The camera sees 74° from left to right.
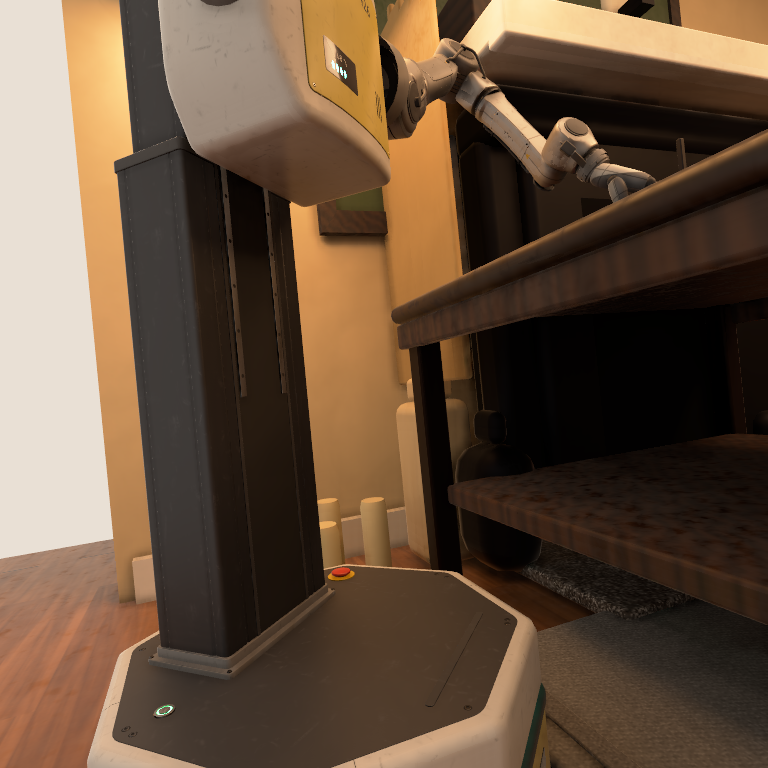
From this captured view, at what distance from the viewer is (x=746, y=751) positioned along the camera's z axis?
71.6 centimetres

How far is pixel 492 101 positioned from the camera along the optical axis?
111.9 cm

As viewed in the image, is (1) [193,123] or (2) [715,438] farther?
(2) [715,438]

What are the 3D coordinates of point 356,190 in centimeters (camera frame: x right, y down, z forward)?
(-4.1, -28.7, 76.0)

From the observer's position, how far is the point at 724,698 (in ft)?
2.722

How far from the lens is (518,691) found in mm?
551

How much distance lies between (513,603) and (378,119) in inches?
45.35

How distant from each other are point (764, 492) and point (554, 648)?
518 millimetres

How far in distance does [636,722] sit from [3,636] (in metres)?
1.574

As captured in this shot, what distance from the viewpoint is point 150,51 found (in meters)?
0.652

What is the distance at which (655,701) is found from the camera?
2.752 ft

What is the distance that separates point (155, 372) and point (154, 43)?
0.417m

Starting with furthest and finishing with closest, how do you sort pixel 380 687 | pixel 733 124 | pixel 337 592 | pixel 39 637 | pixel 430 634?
pixel 733 124 > pixel 39 637 > pixel 337 592 > pixel 430 634 > pixel 380 687

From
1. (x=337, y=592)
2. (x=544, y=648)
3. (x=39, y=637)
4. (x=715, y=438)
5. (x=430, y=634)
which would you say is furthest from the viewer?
(x=715, y=438)

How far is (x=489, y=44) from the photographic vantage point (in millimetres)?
1385

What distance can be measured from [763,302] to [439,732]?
179.5 centimetres

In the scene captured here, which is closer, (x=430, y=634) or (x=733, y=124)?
(x=430, y=634)

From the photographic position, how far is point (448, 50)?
3.596ft

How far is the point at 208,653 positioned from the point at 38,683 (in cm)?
82.5

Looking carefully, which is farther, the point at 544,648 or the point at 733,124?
the point at 733,124

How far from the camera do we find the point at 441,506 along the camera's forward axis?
136.5cm

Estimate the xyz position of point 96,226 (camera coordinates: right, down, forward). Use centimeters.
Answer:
(-88.8, -48.7, 158.1)

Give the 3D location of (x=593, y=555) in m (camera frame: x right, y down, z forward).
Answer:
(0.359, 0.294, 0.876)
